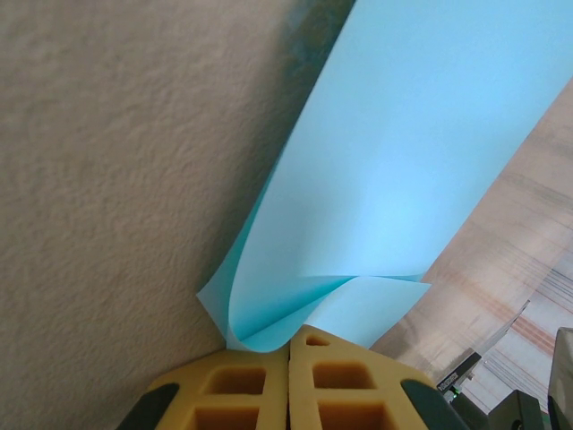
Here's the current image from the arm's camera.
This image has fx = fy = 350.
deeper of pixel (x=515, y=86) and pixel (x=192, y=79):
Pixel (x=515, y=86).
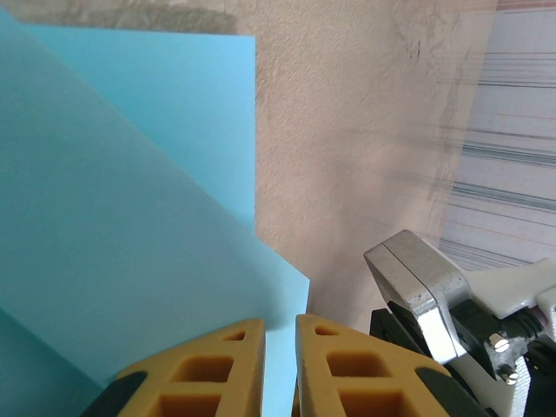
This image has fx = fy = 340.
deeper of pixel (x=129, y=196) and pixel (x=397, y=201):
Pixel (x=397, y=201).
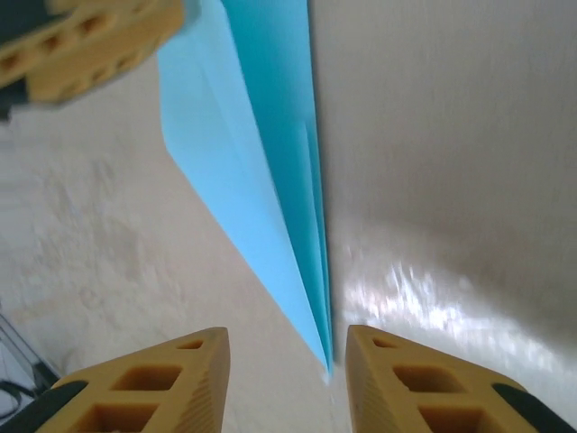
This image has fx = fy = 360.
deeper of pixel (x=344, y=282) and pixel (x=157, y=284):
Pixel (x=157, y=284).
